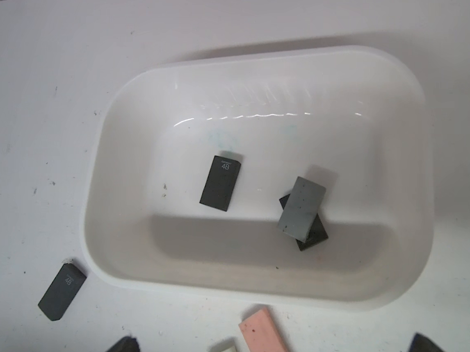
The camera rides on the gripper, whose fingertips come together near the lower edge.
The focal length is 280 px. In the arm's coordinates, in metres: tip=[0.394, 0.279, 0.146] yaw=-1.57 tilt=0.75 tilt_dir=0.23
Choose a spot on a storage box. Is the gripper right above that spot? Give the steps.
Storage box: pixel (124, 172)
Going straight down, the gripper lands at: (308, 307)
Gap right in the image ≈ -0.157 m
Gap up in the image ≈ 0.104 m
Image right, in the arm's axes = (cos(yaw), sin(yaw)) = (cos(-1.57), sin(-1.57)) = (0.001, -1.000)
Image up, in the arm's axes = (-sin(yaw), cos(yaw)) = (1.000, 0.001)
Move = gap right × image right + gap up × image up = -0.157 × (0.001, -1.000) + 0.104 × (1.000, 0.001) = (0.104, 0.157) m
Target = tip + move = (0.394, 0.279) + (0.104, 0.157) = (0.498, 0.436) m
Distance to move = √(0.104² + 0.157²) = 0.188 m
Lined up (within 0.02 m)? 0.188 ≥ 0.02, so no
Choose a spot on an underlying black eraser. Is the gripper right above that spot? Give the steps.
Underlying black eraser: pixel (311, 237)
Going straight down, the gripper lands at: (308, 307)
Gap right in the image ≈ 0.004 m
Gap up in the image ≈ 0.051 m
Image right, in the arm's axes = (cos(yaw), sin(yaw)) = (cos(-1.57), sin(-1.57)) = (0.001, -1.000)
Image up, in the arm's axes = (-sin(yaw), cos(yaw)) = (1.000, 0.001)
Move = gap right × image right + gap up × image up = 0.004 × (0.001, -1.000) + 0.051 × (1.000, 0.001) = (0.051, -0.004) m
Target = tip + move = (0.394, 0.279) + (0.051, -0.004) = (0.445, 0.275) m
Distance to move = √(0.051² + (-0.004)²) = 0.051 m
Lined up (within 0.02 m)? 0.051 ≥ 0.02, so no
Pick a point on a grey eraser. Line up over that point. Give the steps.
Grey eraser: pixel (302, 206)
Going straight down, the gripper lands at: (308, 307)
Gap right in the image ≈ -0.001 m
Gap up in the image ≈ 0.073 m
Image right, in the arm's axes = (cos(yaw), sin(yaw)) = (cos(-1.57), sin(-1.57)) = (0.001, -1.000)
Image up, in the arm's axes = (-sin(yaw), cos(yaw)) = (1.000, 0.001)
Move = gap right × image right + gap up × image up = -0.001 × (0.001, -1.000) + 0.073 × (1.000, 0.001) = (0.073, 0.001) m
Target = tip + move = (0.394, 0.279) + (0.073, 0.001) = (0.467, 0.280) m
Distance to move = √(0.073² + 0.001²) = 0.073 m
Lined up before moving (within 0.02 m)? 0.073 ≥ 0.02, so no
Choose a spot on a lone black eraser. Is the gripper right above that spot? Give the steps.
Lone black eraser: pixel (219, 182)
Going straight down, the gripper lands at: (308, 307)
Gap right in the image ≈ -0.077 m
Gap up in the image ≈ 0.098 m
Image right, in the arm's axes = (cos(yaw), sin(yaw)) = (cos(-1.57), sin(-1.57)) = (0.001, -1.000)
Image up, in the arm's axes = (-sin(yaw), cos(yaw)) = (1.000, 0.001)
Move = gap right × image right + gap up × image up = -0.077 × (0.001, -1.000) + 0.098 × (1.000, 0.001) = (0.098, 0.077) m
Target = tip + move = (0.394, 0.279) + (0.098, 0.077) = (0.492, 0.356) m
Distance to move = √(0.098² + 0.077²) = 0.125 m
Lined up (within 0.02 m)? 0.125 ≥ 0.02, so no
